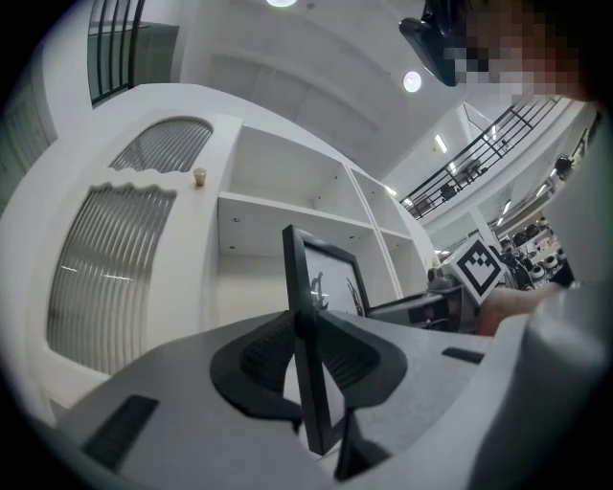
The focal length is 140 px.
- measured depth of the point at [399, 170] (m): 4.1
- how much farther the point at [385, 147] is than the point at [237, 214] (m): 3.3
- shallower of the point at [396, 168] and the small knob seen at [199, 175]: small knob seen at [199, 175]
- viewer distance to the point at [182, 275] (m): 0.1
- Distance (the small knob seen at [199, 175], the point at [399, 170]) (m): 5.7
- nearer the camera, the point at [402, 317] or the point at [397, 133]: point at [402, 317]
